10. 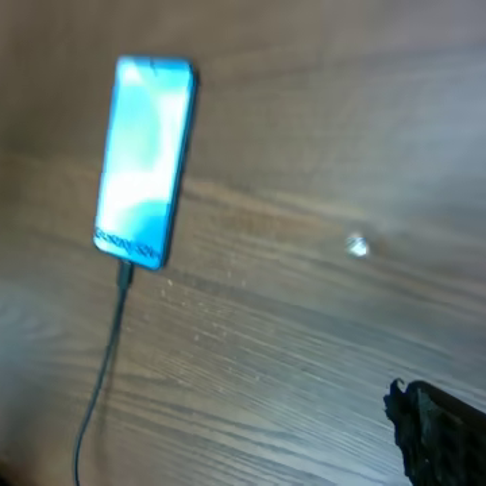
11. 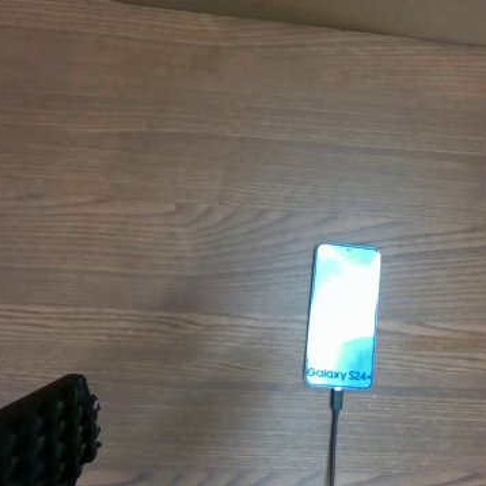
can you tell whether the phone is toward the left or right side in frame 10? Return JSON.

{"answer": "left"}

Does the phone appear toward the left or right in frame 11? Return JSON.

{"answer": "right"}

